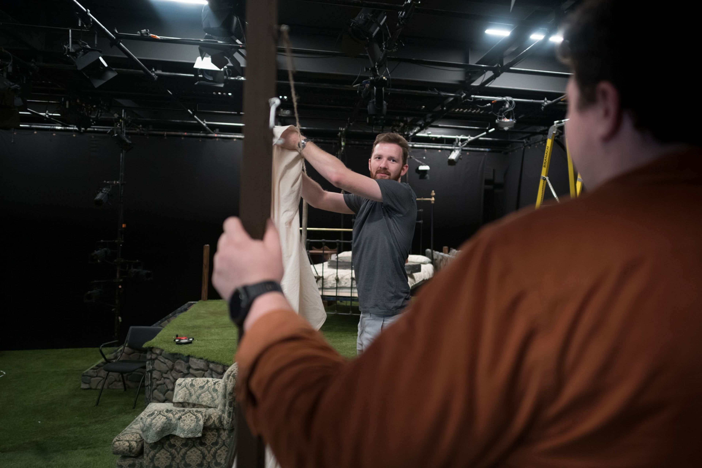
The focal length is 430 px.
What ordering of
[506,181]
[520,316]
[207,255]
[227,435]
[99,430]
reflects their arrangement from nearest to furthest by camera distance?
[520,316] < [227,435] < [99,430] < [207,255] < [506,181]

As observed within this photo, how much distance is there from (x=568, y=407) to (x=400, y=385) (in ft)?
0.55

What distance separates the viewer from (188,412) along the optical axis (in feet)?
11.1

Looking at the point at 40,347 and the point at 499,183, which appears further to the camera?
the point at 499,183

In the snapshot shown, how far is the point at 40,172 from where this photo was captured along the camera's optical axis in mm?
7965

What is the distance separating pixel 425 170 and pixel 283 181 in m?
6.76

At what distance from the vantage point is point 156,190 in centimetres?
825

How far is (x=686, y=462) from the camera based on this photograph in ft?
1.45

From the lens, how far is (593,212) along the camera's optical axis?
1.50 feet

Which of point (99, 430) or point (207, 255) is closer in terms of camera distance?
point (99, 430)

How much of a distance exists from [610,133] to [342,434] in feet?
1.51

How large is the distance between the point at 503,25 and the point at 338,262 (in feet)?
13.3

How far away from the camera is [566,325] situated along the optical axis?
42 centimetres

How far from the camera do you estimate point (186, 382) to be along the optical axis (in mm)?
3729

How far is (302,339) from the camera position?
1.82 ft

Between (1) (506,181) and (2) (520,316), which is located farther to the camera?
(1) (506,181)

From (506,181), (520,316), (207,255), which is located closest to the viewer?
(520,316)

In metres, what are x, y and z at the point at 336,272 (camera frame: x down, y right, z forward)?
(0.57, -0.22, 6.37)

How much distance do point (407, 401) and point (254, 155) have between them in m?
0.46

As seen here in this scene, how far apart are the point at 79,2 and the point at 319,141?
4564 mm

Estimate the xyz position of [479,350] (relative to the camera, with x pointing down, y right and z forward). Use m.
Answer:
(0.12, 0.13, 0.44)

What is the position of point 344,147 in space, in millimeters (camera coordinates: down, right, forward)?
(-1683, -129, 8438)

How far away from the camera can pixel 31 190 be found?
792 centimetres
